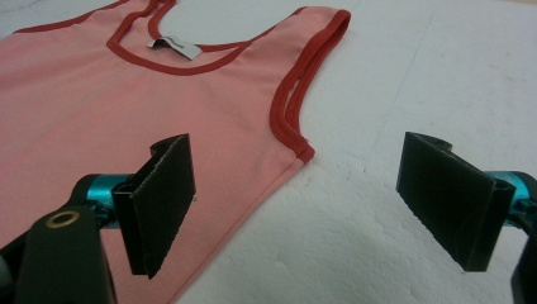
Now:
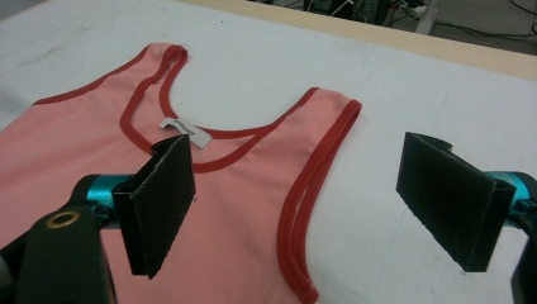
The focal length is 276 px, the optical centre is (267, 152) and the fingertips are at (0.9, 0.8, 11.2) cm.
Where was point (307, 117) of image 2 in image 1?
[297, 22]
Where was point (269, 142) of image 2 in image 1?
[259, 44]
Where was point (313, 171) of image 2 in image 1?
[305, 64]
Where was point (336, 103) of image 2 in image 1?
[325, 14]
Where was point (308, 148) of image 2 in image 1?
[299, 45]
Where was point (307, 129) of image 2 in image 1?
[298, 30]
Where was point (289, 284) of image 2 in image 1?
[283, 142]
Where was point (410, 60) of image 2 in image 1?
out of view
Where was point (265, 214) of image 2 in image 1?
[257, 101]
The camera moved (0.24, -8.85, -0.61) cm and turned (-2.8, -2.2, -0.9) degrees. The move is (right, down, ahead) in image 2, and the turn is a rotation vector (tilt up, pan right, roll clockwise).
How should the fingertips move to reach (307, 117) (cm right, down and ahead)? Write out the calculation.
Match in image 1: (297, 22)
Lens distortion: small
With the camera's turn undone = (297, 22) rotated by (2.8, 2.2, 0.9) degrees = (311, 5)
Disparity in y = 5 - 117 = -112 px
Pixels from centre = 5 - 152 = -147 px
Depth = (focal length * move down - pixels from centre * move ahead) / disparity = (276 * (-8.85) - (-147) * (-0.61)) / (-112) = (-2442.6 - 89.67) / (-112) = -2532.27 / (-112) = 22.6 cm
Right of the camera = (x - centre x) * depth / focal length = (307 - 267) * 22.6 / 276 = 3.3 cm
Down from the camera = (y - centre y) * depth / focal length = (117 - 152) * 22.6 / 276 = -2.9 cm
From the fingertips = (right, down, depth) - fingertips = (3.3, -2.9, 22.6) - (0.9, 0.8, 11.2) = (2.4, -3.7, 11.4) cm
Between the fingers? no
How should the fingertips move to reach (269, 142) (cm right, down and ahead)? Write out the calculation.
Match in image 1: (259, 44)
Lens distortion: small
With the camera's turn undone = (259, 44) rotated by (2.8, 2.2, 0.9) degrees = (271, 28)
Disparity in y = 28 - 142 = -114 px
Pixels from centre = 28 - 152 = -124 px
Depth = (focal length * move down - pixels from centre * move ahead) / disparity = (276 * (-8.85) - (-124) * (-0.61)) / (-114) = (-2442.6 - 75.64) / (-114) = -2518.24 / (-114) = 22.1 cm
Right of the camera = (x - centre x) * depth / focal length = (269 - 267) * 22.1 / 276 = 0.2 cm
Down from the camera = (y - centre y) * depth / focal length = (142 - 152) * 22.1 / 276 = -0.8 cm
From the fingertips = (right, down, depth) - fingertips = (0.2, -0.8, 22.1) - (0.9, 0.8, 11.2) = (-0.7, -1.6, 10.9) cm
Between the fingers? no
